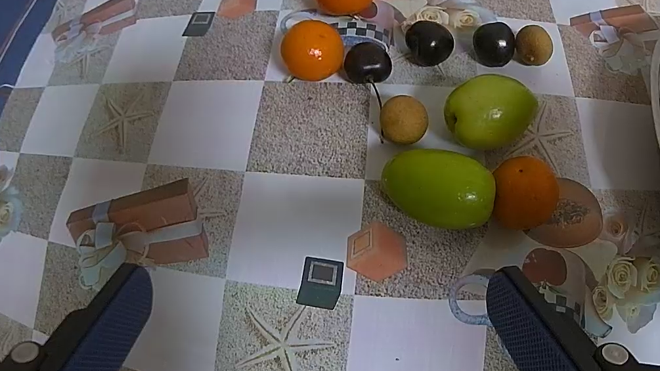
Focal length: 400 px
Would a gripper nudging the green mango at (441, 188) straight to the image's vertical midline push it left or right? left
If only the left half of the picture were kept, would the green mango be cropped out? yes
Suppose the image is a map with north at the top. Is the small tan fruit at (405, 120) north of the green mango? yes
